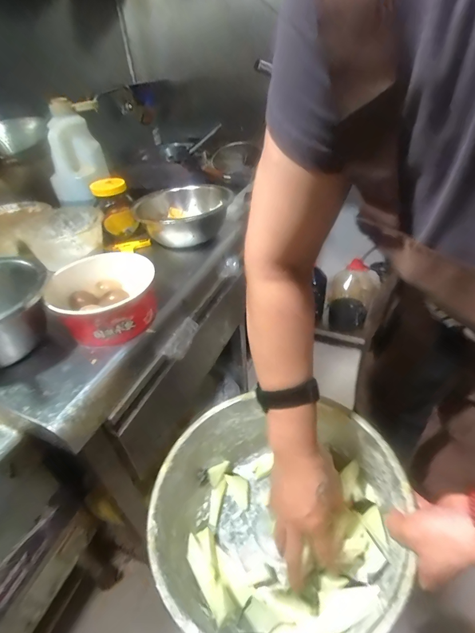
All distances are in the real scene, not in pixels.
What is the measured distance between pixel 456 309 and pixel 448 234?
0.217ft

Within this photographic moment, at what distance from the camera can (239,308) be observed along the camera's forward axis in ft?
2.636

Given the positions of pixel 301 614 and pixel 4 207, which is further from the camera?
pixel 4 207

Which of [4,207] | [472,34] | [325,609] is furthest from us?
[4,207]

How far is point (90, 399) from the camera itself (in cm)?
41.7

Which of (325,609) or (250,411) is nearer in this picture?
(325,609)

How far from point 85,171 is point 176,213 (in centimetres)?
22.3

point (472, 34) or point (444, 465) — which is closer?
point (472, 34)

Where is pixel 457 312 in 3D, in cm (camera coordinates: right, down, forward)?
(17.5, -0.3, 26.1)

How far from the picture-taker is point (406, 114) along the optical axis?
19.5 cm

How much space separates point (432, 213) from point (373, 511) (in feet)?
1.232

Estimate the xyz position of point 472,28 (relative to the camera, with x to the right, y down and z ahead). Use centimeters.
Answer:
(11.5, -14.1, 16.0)

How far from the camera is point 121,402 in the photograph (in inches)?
18.10

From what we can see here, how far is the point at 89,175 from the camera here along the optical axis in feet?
2.545

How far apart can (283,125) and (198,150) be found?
1.366 m

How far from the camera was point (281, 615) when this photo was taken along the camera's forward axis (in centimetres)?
38.0

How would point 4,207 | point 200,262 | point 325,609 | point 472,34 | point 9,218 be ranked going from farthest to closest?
point 4,207
point 9,218
point 200,262
point 325,609
point 472,34

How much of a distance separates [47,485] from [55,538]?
0.400 ft

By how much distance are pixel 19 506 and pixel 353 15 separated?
2.133 feet

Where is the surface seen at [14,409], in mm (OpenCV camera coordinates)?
(-276, 115, 405)

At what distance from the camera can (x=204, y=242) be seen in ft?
2.249

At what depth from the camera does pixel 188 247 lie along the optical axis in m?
0.689

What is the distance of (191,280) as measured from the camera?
0.616 m
